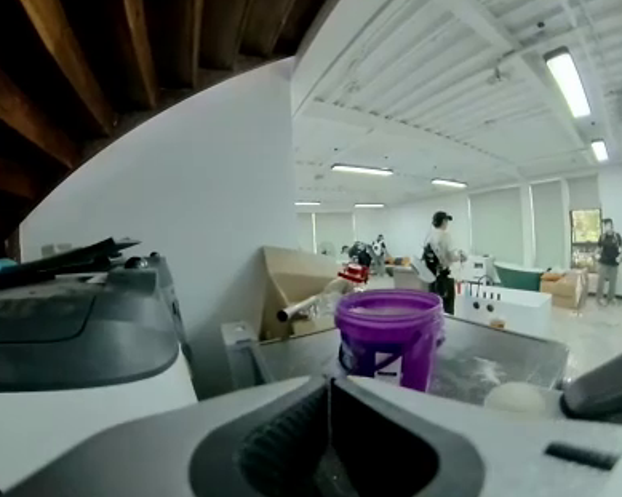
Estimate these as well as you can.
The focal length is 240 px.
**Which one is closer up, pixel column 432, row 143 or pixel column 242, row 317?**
Pixel column 242, row 317.

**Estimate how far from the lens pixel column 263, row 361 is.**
0.50 meters.

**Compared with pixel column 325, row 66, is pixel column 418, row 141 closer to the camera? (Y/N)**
N.

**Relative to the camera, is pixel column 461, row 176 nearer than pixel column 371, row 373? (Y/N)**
N.

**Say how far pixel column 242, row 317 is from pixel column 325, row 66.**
1.80 meters.

